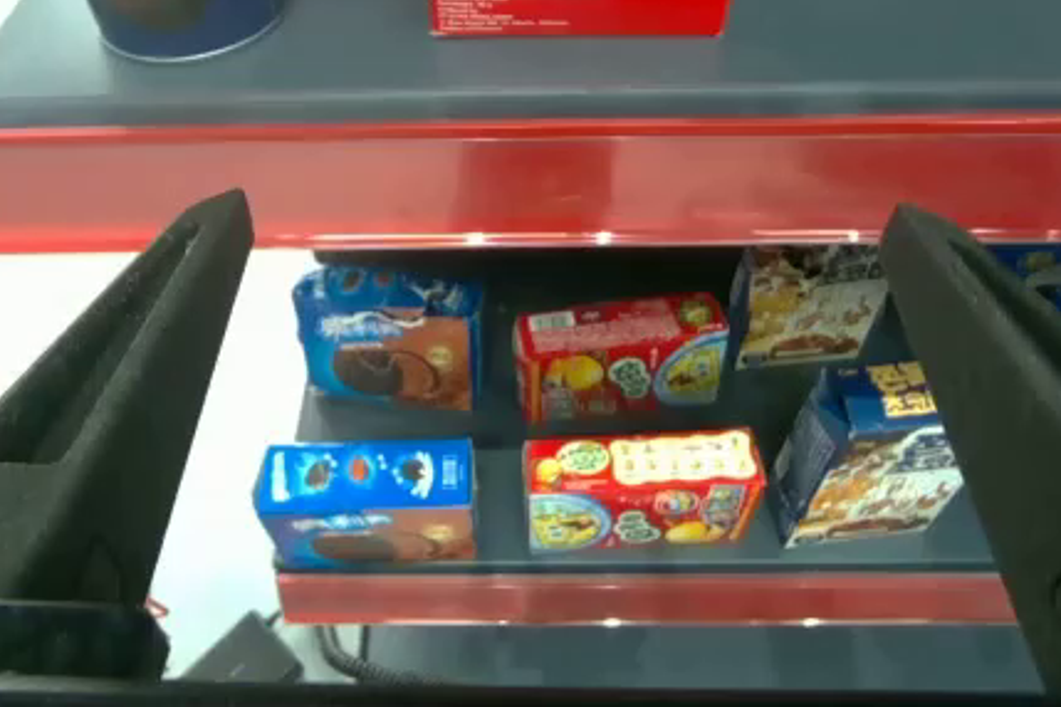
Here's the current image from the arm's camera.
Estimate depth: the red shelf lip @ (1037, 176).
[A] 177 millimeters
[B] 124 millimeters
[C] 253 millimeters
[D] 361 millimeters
C
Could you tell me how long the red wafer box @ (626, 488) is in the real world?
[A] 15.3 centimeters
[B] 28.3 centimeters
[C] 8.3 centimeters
A
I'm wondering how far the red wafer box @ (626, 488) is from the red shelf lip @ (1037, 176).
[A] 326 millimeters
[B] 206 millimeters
A
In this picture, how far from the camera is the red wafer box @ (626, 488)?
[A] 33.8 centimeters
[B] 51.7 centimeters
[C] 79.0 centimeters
B
